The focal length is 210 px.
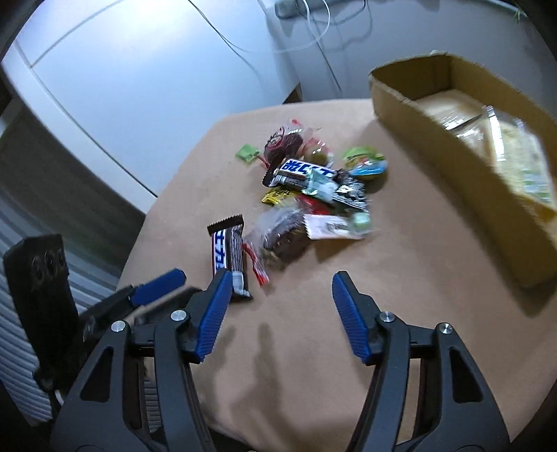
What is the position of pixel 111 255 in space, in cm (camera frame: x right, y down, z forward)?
(-39.6, 8.4, 38.6)

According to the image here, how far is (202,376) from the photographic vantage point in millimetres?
147

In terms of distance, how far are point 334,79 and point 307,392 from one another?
78.0cm

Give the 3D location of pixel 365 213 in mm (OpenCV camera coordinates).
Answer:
(68, -5, 160)

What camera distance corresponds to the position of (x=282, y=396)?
0.118 metres

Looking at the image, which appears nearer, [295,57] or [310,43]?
[310,43]

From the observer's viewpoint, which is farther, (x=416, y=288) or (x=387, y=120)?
(x=387, y=120)

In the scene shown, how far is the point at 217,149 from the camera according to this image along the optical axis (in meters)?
0.337

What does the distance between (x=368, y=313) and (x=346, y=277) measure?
0.031m

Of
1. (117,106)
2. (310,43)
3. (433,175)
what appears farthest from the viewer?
(310,43)

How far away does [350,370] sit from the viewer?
11.3 centimetres

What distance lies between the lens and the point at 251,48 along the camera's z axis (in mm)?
451

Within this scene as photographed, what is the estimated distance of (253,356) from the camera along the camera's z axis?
0.144 m

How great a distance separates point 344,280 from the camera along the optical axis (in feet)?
0.352

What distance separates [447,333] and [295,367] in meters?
0.110

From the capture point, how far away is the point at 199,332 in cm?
6.6

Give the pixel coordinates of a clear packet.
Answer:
(515, 156)

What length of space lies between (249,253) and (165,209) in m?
0.204
